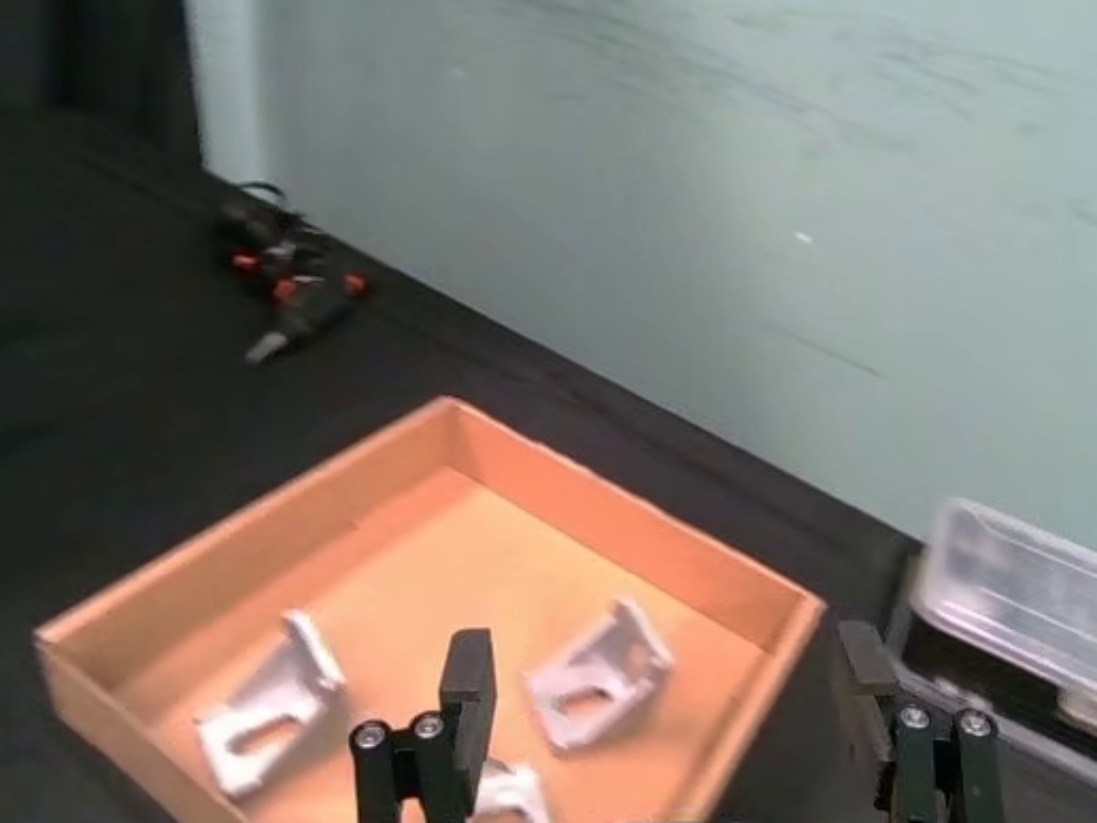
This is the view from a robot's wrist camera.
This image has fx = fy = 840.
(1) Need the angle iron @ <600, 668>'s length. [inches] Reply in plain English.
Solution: The object referred to as the angle iron @ <600, 668> is roughly 2.2 in long.
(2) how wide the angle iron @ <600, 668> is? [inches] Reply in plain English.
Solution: The span of the angle iron @ <600, 668> from edge to edge is 1.4 in.
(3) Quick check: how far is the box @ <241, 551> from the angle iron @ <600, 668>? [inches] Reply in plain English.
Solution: A straight line from the box @ <241, 551> to the angle iron @ <600, 668> would be 5.8 in long.
